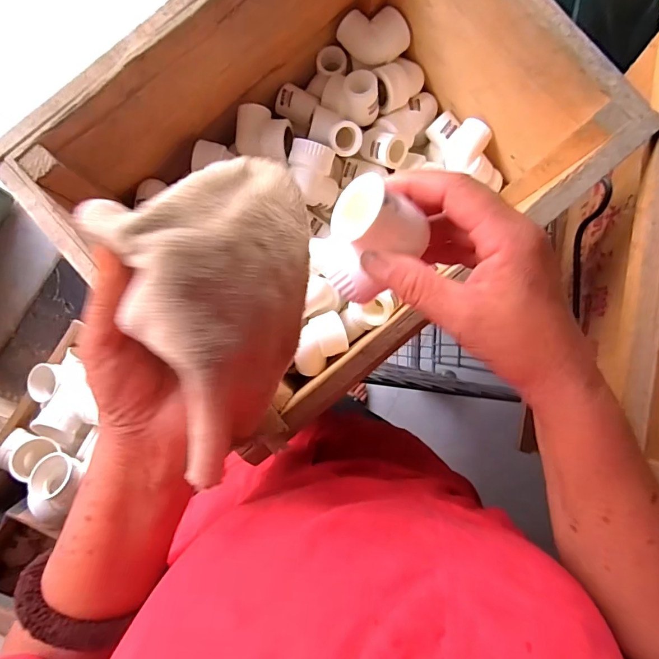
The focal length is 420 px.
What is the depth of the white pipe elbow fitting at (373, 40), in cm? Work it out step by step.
Endpoints: (336, 36), (410, 36)
Physical span ≈ 8.0 cm
Span in the image = 410 - 336 = 74 px
Distance = focal length · physical span / span in the image = 420 · 8.0 / 74 = 45.4 cm
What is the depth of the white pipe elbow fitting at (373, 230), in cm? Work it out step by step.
Endpoints: (412, 202), (330, 284)
Physical span ≈ 6.4 cm
Span in the image = √((412 - 330)² + (284 - 202)²) = 116 px
Distance = focal length · physical span / span in the image = 420 · 6.4 / 116 = 23.2 cm
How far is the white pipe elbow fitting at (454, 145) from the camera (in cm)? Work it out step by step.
Endpoints: (425, 135), (491, 135)
Physical span ≈ 7.3 cm
Span in the image = 491 - 425 = 66 px
Distance = focal length · physical span / span in the image = 420 · 7.3 / 66 = 46.5 cm
